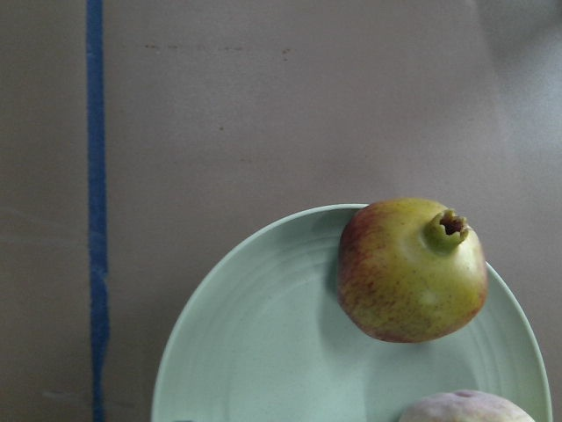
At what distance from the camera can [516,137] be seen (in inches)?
12.18

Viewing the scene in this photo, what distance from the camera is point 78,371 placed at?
0.227 m

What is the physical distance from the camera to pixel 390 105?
295 millimetres

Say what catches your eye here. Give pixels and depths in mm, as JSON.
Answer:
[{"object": "red-yellow pomegranate", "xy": [410, 268], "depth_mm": 197}]

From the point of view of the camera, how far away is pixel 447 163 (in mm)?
294

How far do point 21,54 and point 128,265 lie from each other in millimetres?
151

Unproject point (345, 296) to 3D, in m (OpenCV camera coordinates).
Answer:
(0.035, 0.048, 0.223)

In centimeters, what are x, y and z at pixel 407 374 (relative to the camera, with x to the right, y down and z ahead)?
(7.7, 10.1, 25.0)

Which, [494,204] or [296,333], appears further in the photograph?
[494,204]

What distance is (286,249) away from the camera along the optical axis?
0.774 ft

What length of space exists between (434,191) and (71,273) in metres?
0.241

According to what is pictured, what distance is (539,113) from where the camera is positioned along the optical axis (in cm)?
31.8

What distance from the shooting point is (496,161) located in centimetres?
30.2

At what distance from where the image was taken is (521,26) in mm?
333

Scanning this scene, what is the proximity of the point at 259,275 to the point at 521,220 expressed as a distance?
0.200 m

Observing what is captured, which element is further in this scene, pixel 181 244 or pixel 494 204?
pixel 494 204

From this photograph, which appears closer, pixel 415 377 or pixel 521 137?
pixel 415 377

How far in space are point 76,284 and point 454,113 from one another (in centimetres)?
28.2
